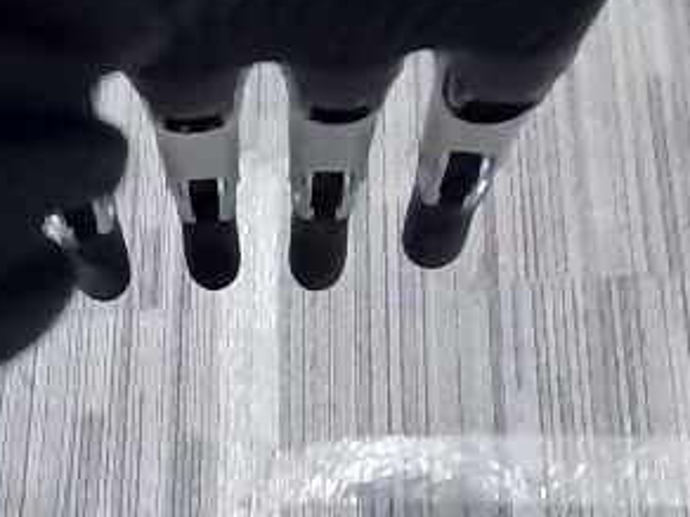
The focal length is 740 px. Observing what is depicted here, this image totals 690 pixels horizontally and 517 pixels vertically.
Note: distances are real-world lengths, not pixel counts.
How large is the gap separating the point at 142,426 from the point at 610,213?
0.411m

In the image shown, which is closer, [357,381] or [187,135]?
[187,135]

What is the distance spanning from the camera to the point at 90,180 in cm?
6.4

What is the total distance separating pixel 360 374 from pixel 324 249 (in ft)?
1.408

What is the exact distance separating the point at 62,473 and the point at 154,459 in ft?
0.264

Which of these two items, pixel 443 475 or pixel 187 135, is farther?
pixel 443 475

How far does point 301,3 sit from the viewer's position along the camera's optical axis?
83 mm

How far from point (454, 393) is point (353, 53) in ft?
1.718

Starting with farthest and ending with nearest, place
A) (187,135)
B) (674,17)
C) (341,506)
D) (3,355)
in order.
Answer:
(674,17) > (341,506) > (187,135) > (3,355)

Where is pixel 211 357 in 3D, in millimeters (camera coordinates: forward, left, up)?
(609, 109, -81)

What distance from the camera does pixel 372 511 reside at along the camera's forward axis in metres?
0.552

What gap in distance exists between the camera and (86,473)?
568mm

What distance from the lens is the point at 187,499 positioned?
55.7 cm

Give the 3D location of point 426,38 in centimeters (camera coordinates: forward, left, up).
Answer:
(9.7, -0.9, 2.5)

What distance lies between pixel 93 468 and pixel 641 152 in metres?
0.512

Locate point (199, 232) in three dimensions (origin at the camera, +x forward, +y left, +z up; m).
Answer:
(0.173, 0.033, 0.006)

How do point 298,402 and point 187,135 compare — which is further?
point 298,402

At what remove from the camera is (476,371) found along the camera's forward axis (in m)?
0.602

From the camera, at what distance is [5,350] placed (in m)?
0.063

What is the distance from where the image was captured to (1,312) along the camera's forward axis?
59mm

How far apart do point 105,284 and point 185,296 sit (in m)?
0.463

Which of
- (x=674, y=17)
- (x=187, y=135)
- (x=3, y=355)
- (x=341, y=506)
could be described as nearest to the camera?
(x=3, y=355)

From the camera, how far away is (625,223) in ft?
2.147
